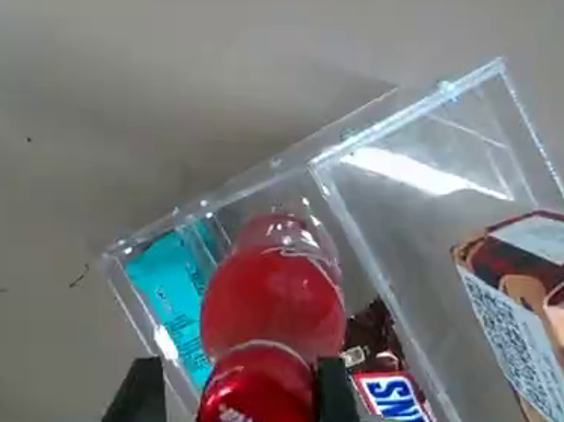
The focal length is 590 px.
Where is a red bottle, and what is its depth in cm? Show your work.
Location: (275, 317)
Opposite edges: (204, 347), (338, 351)
Span in the image = √((338 - 204)² + (351 - 347)²) = 134 px
Actual span ≈ 4.2 cm
Distance from the camera = focal length · actual span / span in the image = 590 · 4.2 / 134 = 18.5 cm
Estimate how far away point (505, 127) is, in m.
0.382
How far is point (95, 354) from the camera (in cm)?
39.7
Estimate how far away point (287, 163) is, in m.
0.384
